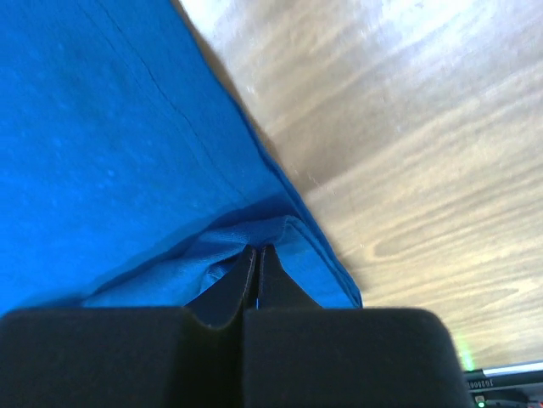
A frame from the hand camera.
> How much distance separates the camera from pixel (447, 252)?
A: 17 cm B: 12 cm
A
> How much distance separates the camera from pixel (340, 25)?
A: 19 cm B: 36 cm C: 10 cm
C
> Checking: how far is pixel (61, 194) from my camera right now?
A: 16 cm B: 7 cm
A
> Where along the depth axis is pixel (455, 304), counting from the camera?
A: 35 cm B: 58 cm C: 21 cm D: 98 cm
C
